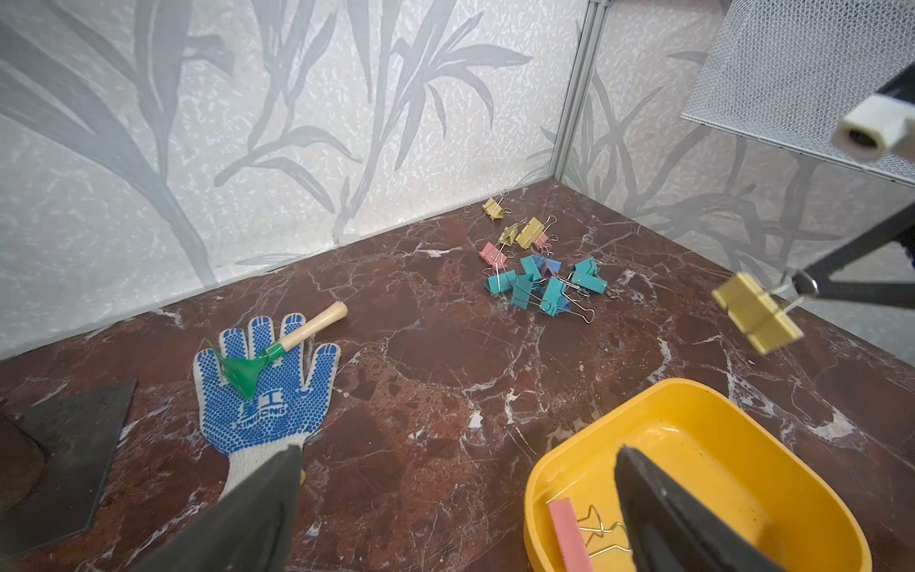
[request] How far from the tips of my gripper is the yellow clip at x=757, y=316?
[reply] About 0.245 m
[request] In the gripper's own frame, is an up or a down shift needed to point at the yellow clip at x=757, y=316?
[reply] Down
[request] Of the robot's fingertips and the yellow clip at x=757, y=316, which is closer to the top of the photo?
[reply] The yellow clip at x=757, y=316
